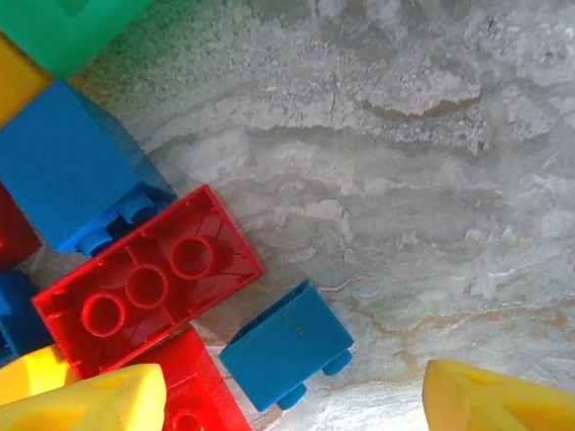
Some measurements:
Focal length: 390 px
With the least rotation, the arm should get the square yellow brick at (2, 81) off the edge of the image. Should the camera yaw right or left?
Right.

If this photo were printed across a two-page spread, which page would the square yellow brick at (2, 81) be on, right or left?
Left.

